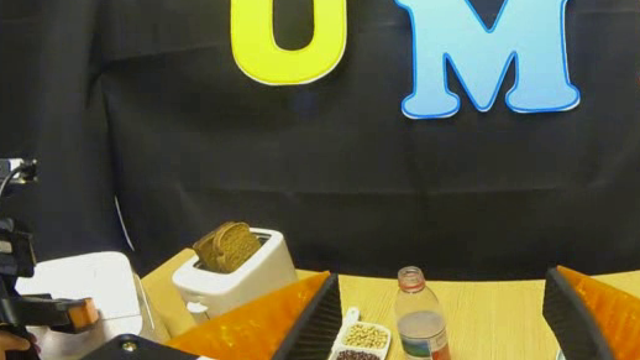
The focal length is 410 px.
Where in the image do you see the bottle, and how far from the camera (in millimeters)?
(423, 325), 444 millimeters

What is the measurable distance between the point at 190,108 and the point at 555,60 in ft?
2.737

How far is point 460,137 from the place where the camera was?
2.422ft

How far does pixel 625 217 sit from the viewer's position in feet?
2.078

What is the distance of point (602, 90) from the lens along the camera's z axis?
1.960 feet

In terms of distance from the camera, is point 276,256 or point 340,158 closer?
point 276,256

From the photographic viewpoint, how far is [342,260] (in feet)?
3.005

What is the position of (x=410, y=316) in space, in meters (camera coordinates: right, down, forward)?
(0.096, 0.187, 0.444)

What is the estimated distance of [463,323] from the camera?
0.605 metres

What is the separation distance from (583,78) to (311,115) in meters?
0.568

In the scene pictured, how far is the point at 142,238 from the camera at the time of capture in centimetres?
111.9

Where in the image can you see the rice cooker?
(79, 286)

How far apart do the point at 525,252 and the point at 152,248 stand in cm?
100.5

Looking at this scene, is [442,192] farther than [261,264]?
Yes

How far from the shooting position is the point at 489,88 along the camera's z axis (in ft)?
2.268

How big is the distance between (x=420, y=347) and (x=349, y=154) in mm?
491

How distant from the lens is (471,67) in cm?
69.6

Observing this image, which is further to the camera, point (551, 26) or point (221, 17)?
point (221, 17)

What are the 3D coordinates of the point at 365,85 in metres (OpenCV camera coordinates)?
(0.089, -0.216, 0.786)
